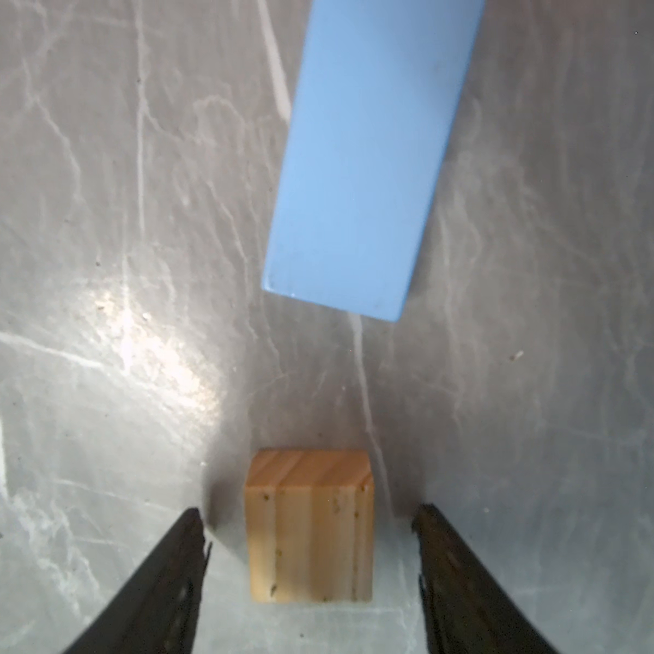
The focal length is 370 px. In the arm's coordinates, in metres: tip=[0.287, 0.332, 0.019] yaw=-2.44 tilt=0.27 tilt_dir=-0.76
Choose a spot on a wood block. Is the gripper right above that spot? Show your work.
Wood block: at (307, 489)
Going straight down, the gripper lands at: (315, 528)
Offset right in the picture ≈ -0.001 m
Offset up in the picture ≈ 0.017 m
Picture right, in the arm's axes = (cos(yaw), sin(yaw)) = (cos(-2.44), sin(-2.44)) = (-0.764, -0.645)
Picture up, in the arm's axes = (-sin(yaw), cos(yaw)) = (0.645, -0.764)
Move = offset right × picture right + offset up × picture up = -0.001 × (-0.764, -0.645) + 0.017 × (0.645, -0.764) = (0.012, -0.012) m
Goal = tip + move = (0.287, 0.332) + (0.012, -0.012) = (0.299, 0.320) m
Length of the move = √(0.012² + (-0.012)²) = 0.017 m
Lined up (within 0.02 m)? 0.017 < 0.02, so yes
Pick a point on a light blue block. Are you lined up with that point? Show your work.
Light blue block: at (387, 53)
Going straight down, the gripper lands at: (315, 528)
Offset right in the picture ≈ 0.012 m
Offset up in the picture ≈ 0.098 m
Picture right, in the arm's axes = (cos(yaw), sin(yaw)) = (cos(-2.44), sin(-2.44)) = (-0.764, -0.645)
Picture up, in the arm's axes = (-sin(yaw), cos(yaw)) = (0.645, -0.764)
Move = offset right × picture right + offset up × picture up = 0.012 × (-0.764, -0.645) + 0.098 × (0.645, -0.764) = (0.054, -0.083) m
Goal = tip + move = (0.287, 0.332) + (0.054, -0.083) = (0.341, 0.249) m
Length of the move = √(0.054² + (-0.083)²) = 0.099 m
Lined up (within 0.02 m)? 0.099 ≥ 0.02, so no
